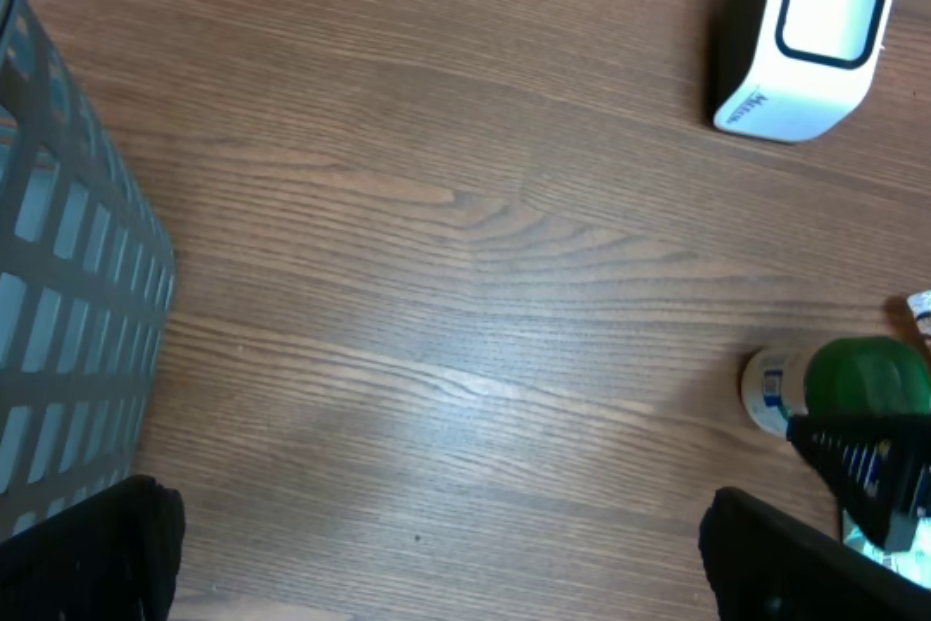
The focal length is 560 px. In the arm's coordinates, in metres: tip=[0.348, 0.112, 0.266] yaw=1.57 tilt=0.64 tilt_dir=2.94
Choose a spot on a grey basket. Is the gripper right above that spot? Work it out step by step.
Grey basket: at (28, 269)
Going straight down, the gripper lands at: (369, 432)
Offset right in the picture ≈ -0.104 m
Offset up in the picture ≈ 0.053 m
Picture right, in the arm's axes = (cos(yaw), sin(yaw)) = (cos(1.57), sin(1.57)) = (0.001, 1.000)
Picture up, in the arm's axes = (-sin(yaw), cos(yaw)) = (-1.000, 0.001)
Move = offset right × picture right + offset up × picture up = -0.104 × (0.001, 1.000) + 0.053 × (-1.000, 0.001) = (-0.053, -0.104) m
Goal = tip + move = (0.348, 0.112) + (-0.053, -0.104) = (0.295, 0.008) m
Length of the move = √((-0.053)² + (-0.104)²) = 0.117 m
Lined up (within 0.02 m)? 0.117 ≥ 0.02, so no
